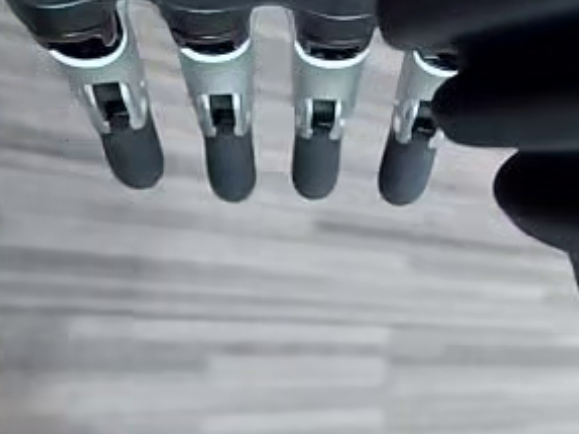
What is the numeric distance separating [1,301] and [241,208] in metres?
0.26

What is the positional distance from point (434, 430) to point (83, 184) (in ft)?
1.74

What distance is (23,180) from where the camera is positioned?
22.28 inches

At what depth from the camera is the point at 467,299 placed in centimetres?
81.3

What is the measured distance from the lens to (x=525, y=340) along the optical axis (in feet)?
2.83

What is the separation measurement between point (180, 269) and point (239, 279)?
2.64 inches

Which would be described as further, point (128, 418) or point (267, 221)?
point (267, 221)

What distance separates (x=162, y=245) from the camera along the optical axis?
2.034 feet

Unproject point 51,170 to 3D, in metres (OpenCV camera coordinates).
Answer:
(-0.221, -0.041, 0.578)

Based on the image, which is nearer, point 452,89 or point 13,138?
point 452,89

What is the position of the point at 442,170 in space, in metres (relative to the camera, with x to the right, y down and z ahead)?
(0.195, -0.056, 0.802)

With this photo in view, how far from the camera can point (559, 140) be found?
0.08 meters

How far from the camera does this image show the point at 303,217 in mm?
701

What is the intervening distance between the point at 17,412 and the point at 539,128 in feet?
1.91

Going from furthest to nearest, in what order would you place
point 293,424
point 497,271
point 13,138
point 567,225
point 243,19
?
point 497,271, point 293,424, point 13,138, point 243,19, point 567,225

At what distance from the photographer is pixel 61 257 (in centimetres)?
57.4

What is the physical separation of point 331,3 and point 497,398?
837 mm

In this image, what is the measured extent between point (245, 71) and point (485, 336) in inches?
29.73

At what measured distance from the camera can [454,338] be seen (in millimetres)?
799

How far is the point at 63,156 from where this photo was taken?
22.99 inches

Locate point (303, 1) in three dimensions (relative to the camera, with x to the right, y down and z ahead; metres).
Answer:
(0.002, -0.031, 0.098)

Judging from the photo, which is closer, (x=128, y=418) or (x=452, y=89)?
(x=452, y=89)

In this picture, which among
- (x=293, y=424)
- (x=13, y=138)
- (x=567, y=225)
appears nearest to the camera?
(x=567, y=225)
